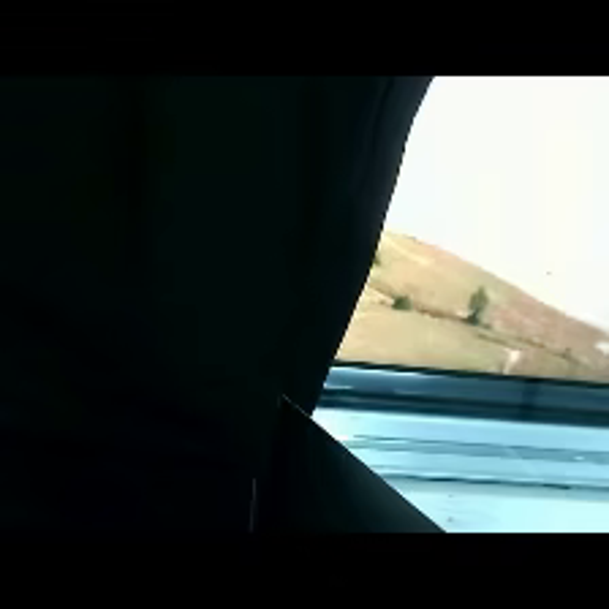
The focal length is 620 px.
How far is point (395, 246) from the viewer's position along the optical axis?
33.7 cm

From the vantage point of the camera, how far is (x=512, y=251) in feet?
1.124

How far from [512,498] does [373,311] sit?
148mm

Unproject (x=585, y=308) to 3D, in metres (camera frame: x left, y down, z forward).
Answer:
(-0.182, -0.016, 0.355)

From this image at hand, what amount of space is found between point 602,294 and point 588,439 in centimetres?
8.9

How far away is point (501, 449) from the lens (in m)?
0.373

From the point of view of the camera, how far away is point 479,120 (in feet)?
1.056

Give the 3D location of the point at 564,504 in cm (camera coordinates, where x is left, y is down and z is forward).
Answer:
(-18.4, 10.3, 38.4)

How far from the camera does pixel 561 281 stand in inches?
13.75

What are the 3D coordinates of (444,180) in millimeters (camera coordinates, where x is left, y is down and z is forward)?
(-95, -83, 330)

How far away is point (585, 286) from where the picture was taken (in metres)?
0.351

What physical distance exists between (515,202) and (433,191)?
45 mm

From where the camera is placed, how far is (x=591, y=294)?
353mm

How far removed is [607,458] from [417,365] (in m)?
0.136

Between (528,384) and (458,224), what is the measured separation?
10.6 centimetres

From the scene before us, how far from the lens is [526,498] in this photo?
1.249 ft

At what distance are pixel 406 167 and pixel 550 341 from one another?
13.3cm

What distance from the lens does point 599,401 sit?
1.219ft
